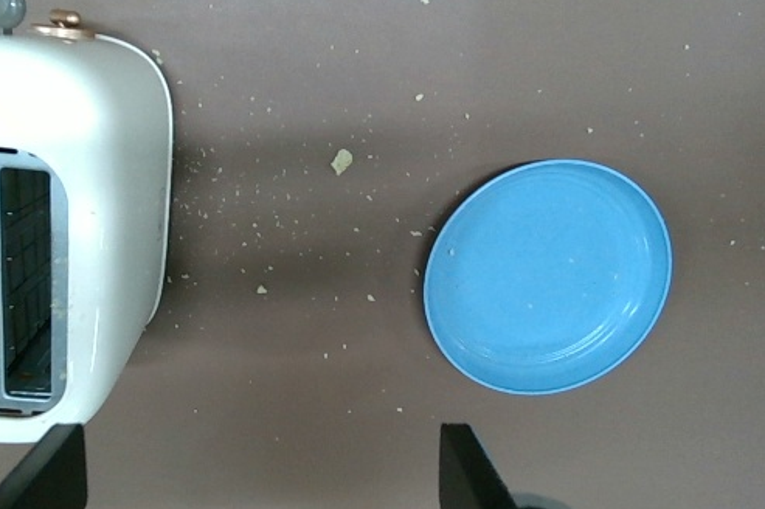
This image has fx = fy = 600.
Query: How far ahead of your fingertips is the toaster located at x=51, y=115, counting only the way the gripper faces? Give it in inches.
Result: 5.1 inches
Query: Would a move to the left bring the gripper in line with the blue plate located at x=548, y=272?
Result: No
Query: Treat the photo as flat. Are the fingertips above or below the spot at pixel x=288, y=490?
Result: Above
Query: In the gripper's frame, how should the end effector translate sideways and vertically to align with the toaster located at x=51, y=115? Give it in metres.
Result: 0.110 metres to the left / 0.095 metres up
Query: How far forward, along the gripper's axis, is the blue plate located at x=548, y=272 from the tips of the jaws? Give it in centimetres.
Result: 32.4 centimetres
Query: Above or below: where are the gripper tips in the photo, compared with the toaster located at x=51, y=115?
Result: Below
